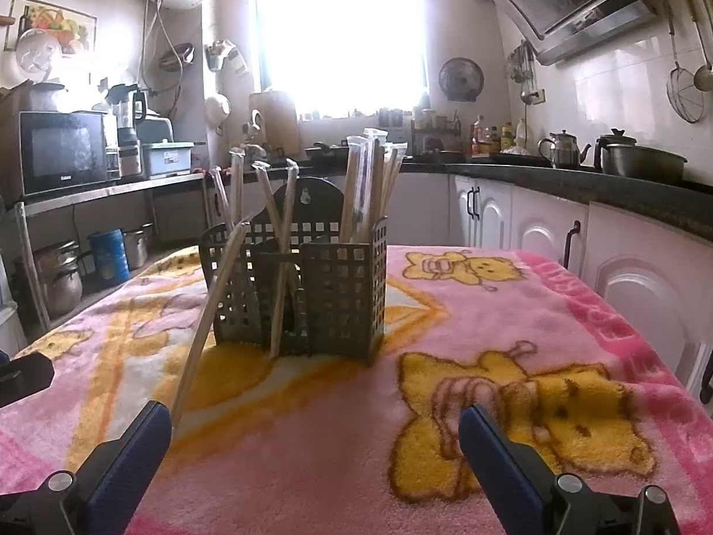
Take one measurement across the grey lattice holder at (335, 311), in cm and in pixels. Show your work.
Real size ≈ 18.1 cm
Edges: (297, 353), (308, 178)
Apparent size = √((308 − 297)² + (353 − 178)²) = 175 px
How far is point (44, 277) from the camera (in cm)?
82.3
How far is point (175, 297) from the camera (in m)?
0.510
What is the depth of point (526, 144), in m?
1.527
